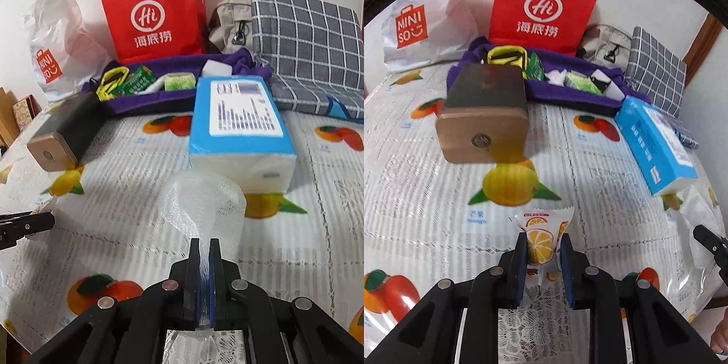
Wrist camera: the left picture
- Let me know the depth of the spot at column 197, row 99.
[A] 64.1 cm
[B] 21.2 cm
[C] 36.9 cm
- [B]
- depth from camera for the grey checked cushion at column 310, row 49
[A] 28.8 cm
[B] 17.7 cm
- [A]
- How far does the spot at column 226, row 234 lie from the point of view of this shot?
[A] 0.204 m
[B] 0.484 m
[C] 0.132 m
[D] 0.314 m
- [C]
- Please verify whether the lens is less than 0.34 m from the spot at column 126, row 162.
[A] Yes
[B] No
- [A]
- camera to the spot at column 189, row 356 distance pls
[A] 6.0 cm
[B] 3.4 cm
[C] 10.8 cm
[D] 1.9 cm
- [C]
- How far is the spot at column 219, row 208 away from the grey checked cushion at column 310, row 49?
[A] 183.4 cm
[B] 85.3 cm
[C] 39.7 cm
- [C]
